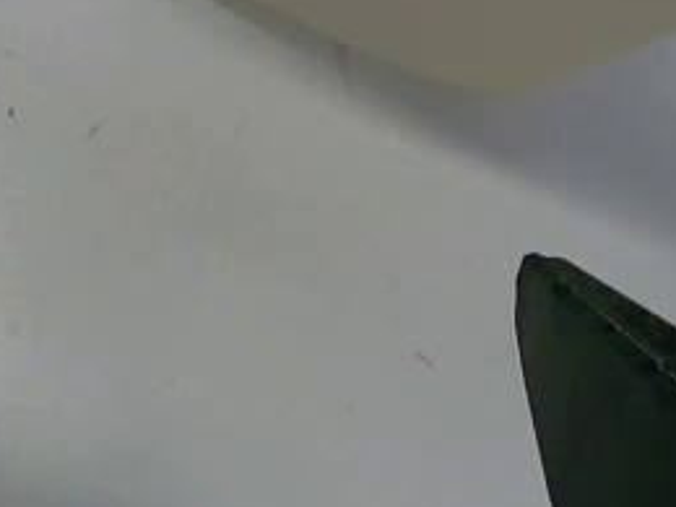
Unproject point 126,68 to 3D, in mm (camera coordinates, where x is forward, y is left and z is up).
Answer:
(340, 72, 63)

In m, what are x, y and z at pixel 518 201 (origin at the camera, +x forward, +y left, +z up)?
(0.402, -0.070, 0.021)

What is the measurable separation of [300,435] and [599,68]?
0.20 meters

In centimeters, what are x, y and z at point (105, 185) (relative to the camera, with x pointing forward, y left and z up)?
(33.2, 7.7, 2.2)

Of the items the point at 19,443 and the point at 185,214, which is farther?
the point at 185,214

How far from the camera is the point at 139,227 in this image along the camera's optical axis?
335 mm

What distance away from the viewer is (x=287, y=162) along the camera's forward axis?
36.1 cm

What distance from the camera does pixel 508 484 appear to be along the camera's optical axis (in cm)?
38.2

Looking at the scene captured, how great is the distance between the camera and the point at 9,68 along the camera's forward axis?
32.3 cm

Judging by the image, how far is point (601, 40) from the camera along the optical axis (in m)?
0.32

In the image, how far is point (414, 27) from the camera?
0.34 metres

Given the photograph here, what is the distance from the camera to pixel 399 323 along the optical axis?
37.2cm

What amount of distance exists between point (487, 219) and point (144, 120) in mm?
138

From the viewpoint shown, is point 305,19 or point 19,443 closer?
point 19,443

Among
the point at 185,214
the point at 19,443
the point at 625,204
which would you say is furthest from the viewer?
the point at 625,204

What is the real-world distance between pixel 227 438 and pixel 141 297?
0.176 ft

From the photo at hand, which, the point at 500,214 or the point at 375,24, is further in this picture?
the point at 500,214

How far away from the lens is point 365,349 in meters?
0.36

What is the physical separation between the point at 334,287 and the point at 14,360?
0.11m

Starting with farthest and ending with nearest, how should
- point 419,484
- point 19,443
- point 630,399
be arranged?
point 419,484 → point 19,443 → point 630,399

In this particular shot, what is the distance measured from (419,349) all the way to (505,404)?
0.04 m

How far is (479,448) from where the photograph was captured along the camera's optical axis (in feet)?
1.25

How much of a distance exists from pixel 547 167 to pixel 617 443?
1.018 feet
